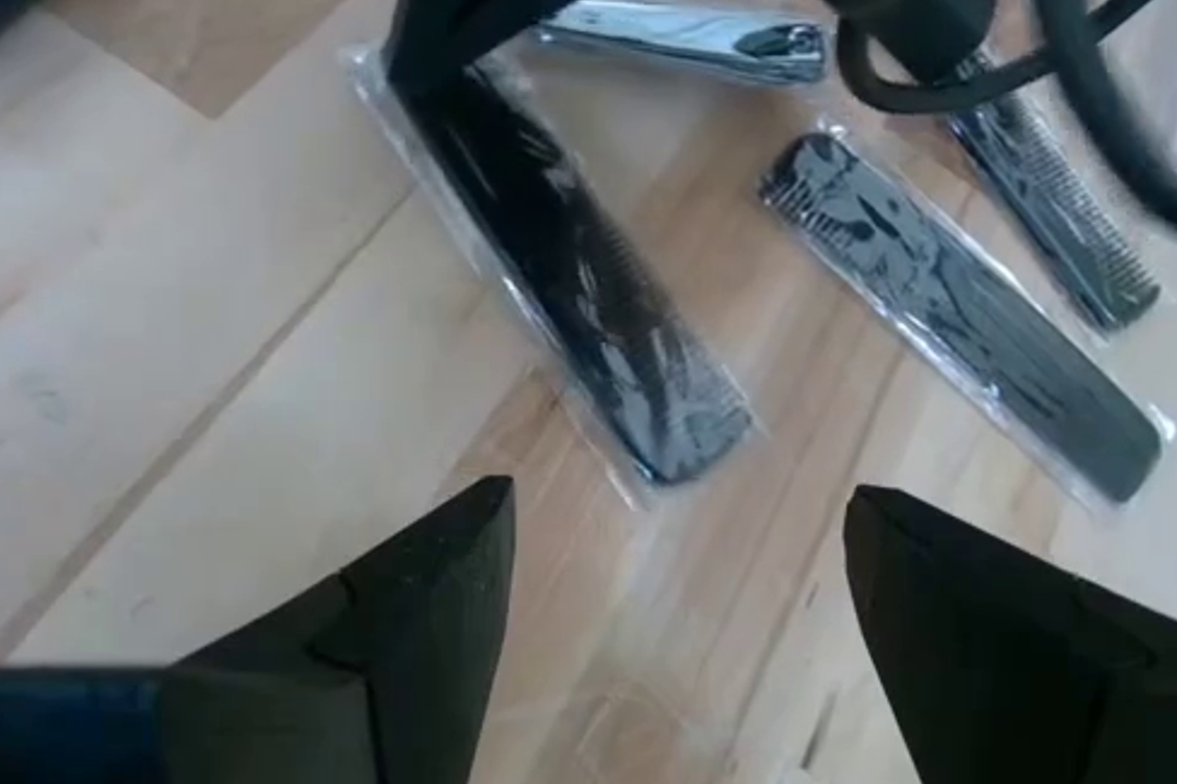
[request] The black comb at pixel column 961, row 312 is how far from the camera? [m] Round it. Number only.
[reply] 0.21
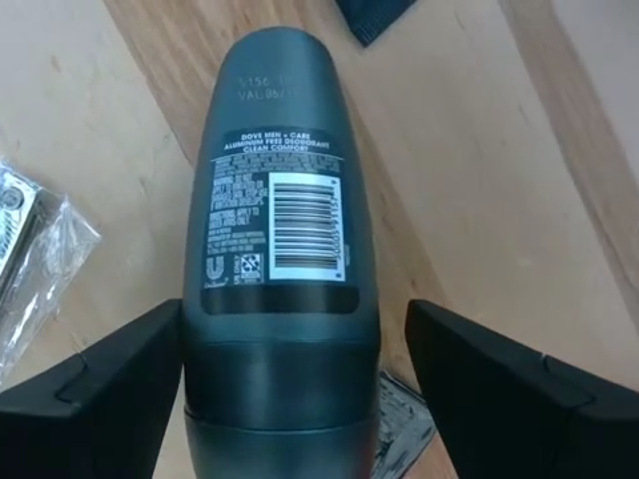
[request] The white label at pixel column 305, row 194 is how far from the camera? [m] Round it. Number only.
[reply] 0.09
